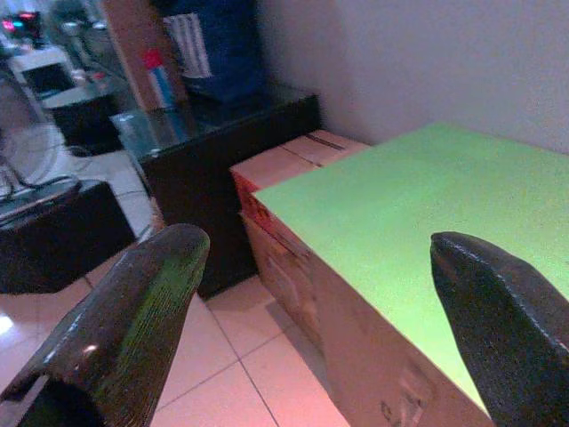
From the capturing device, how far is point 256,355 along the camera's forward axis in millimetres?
956

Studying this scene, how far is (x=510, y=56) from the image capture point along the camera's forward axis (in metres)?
0.584

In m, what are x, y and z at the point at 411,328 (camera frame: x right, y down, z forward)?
(0.124, 0.112, 0.357)

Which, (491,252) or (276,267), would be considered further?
(276,267)

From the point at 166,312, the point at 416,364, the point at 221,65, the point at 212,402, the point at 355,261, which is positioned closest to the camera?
the point at 166,312

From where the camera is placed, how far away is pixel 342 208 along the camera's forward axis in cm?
53.9

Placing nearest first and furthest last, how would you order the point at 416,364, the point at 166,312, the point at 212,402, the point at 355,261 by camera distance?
the point at 166,312, the point at 416,364, the point at 355,261, the point at 212,402

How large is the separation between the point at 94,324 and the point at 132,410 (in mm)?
20

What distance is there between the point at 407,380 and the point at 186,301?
390mm

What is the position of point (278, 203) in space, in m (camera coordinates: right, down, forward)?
(-0.012, -0.019, 0.573)

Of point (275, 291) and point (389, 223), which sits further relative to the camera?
point (275, 291)

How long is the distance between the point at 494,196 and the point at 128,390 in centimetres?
56.2

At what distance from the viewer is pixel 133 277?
0.070 meters

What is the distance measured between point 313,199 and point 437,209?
0.598ft

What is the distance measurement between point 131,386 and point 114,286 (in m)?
0.019

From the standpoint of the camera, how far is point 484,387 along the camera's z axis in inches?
3.11

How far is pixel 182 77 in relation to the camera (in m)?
1.120

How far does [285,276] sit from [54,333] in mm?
847

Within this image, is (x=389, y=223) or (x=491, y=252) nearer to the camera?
(x=491, y=252)

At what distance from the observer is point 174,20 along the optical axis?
0.986 m

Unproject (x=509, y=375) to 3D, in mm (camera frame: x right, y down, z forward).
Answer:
(44, 31, 70)

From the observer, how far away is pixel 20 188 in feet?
4.033

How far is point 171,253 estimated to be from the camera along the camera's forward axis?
8.0cm
